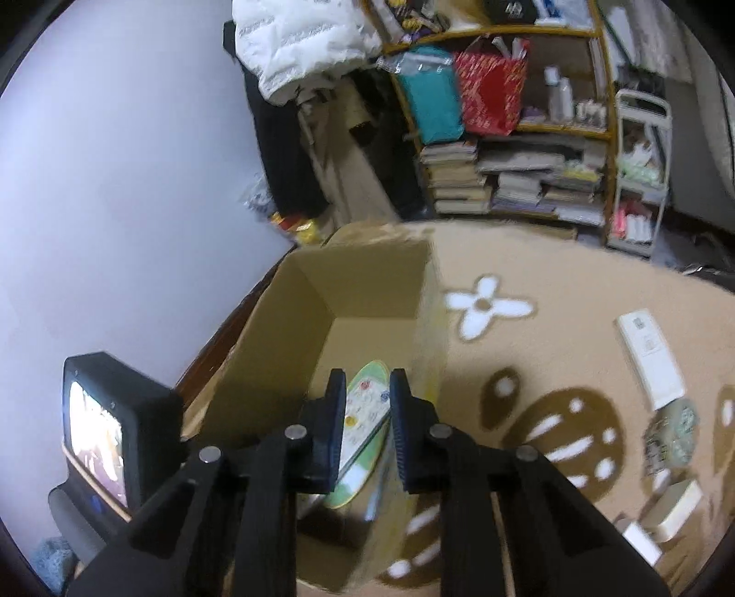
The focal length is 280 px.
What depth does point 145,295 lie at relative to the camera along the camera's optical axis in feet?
2.702

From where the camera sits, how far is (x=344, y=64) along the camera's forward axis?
0.515m

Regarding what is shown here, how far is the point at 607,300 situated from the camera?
233 millimetres

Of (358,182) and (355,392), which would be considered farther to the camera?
(358,182)

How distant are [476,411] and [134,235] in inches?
43.87

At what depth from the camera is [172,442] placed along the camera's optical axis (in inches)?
3.30

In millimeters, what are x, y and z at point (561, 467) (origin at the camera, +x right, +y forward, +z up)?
(157, 159, -131)

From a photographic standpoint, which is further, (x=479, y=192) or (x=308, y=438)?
(x=479, y=192)

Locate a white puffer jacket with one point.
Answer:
[302, 41]

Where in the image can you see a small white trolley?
(641, 169)

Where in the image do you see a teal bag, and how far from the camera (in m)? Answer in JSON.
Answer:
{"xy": [429, 101], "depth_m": 0.681}

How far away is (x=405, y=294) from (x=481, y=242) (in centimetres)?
17.5

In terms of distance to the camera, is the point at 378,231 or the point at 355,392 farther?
the point at 378,231

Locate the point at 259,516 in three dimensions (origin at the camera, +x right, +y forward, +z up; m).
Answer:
(-0.023, 0.045, -0.045)

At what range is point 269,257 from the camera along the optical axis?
123.0 cm

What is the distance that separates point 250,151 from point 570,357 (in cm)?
122.3

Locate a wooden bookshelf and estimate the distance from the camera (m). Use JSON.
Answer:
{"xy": [551, 133], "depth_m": 0.634}

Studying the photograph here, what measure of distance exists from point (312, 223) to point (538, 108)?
960mm

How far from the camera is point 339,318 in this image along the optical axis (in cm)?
34.6

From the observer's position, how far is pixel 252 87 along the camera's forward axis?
688mm

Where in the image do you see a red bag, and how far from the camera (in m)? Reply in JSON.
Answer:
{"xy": [494, 92], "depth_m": 0.557}

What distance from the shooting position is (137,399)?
0.263 feet

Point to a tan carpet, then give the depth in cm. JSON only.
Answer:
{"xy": [570, 294], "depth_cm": 25.8}
